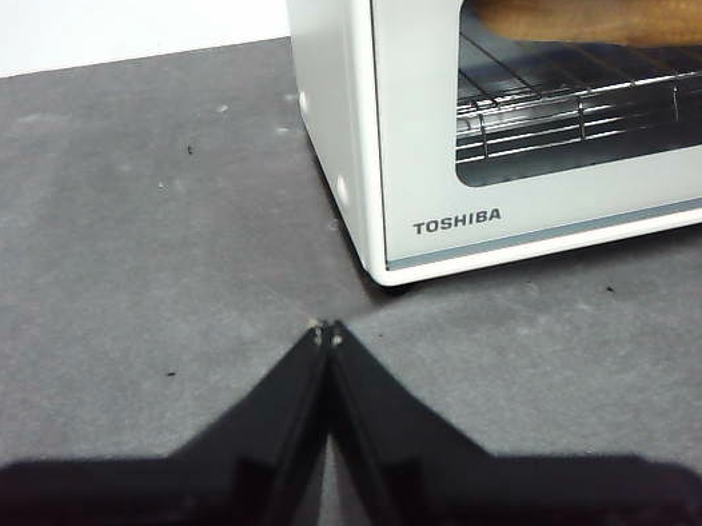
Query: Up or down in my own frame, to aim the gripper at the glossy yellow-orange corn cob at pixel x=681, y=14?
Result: up
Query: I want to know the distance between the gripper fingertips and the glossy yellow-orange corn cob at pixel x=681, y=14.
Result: 9.6 inches
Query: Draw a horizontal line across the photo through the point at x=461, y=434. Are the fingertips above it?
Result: yes
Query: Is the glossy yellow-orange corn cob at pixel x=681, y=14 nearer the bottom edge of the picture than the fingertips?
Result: no
